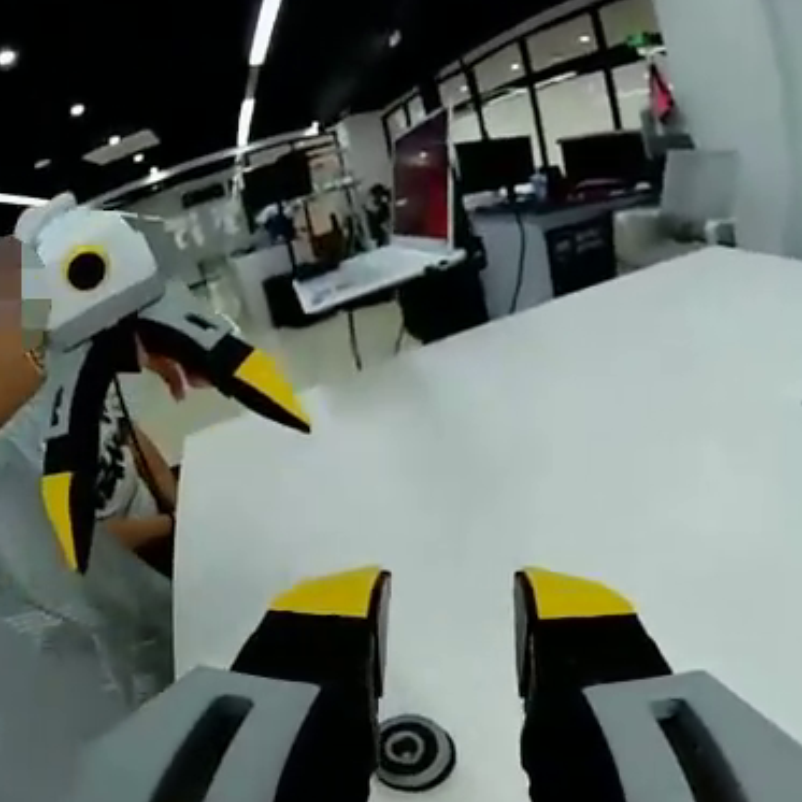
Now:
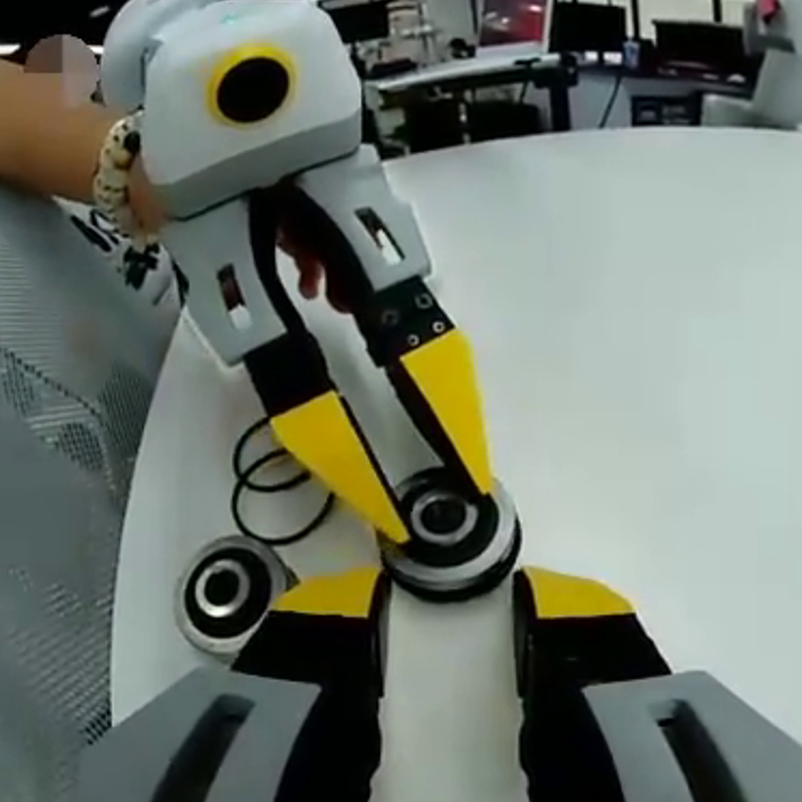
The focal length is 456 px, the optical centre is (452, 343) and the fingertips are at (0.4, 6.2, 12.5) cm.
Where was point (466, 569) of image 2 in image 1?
[421, 777]
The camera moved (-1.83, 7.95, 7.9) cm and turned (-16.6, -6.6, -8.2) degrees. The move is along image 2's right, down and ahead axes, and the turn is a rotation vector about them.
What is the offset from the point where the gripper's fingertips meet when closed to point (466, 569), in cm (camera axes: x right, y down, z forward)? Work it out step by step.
In image 1: (421, 777)
Lens distortion: too large to triangulate
Depth by eye ≈ 11.3 cm
Right of the camera ≈ 0.4 cm
Down from the camera ≈ 6.1 cm
Offset = (right, down, depth) - fingertips = (0.4, 6.1, 11.3) - (0.4, 6.2, 12.5) = (0.0, -0.1, -1.2) cm
Between the fingers? yes
